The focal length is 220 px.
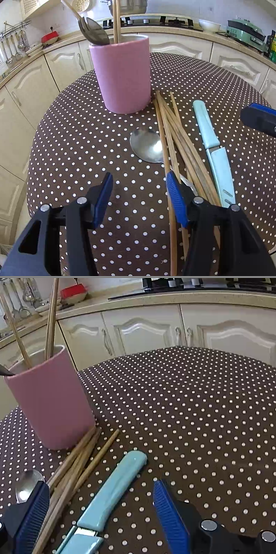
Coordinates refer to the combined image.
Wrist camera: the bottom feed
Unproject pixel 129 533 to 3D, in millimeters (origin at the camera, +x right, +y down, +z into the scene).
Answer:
(-4, 95, 158)

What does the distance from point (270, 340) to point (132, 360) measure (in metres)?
0.418

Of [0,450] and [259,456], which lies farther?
[0,450]

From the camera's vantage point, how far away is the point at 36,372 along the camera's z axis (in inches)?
7.64

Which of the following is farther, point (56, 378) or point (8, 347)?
point (8, 347)

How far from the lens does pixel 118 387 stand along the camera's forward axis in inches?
14.01

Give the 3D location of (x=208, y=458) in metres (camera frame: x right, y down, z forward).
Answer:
(0.069, 0.040, 0.201)

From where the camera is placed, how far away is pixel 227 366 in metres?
0.342

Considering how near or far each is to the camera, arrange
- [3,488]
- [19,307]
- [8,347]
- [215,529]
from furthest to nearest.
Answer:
[19,307], [8,347], [3,488], [215,529]

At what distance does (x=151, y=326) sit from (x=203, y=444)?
26.70 inches

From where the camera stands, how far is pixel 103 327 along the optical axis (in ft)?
3.136

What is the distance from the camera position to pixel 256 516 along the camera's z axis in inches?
5.63

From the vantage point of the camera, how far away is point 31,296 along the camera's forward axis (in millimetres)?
1353

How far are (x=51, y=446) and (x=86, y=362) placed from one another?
1030 millimetres

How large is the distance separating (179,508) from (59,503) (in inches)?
5.52

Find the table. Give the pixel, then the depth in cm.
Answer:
(240, 423), 22.9 cm

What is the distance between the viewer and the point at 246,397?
0.261 meters

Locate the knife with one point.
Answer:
(86, 521)

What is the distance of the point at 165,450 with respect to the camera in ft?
0.733
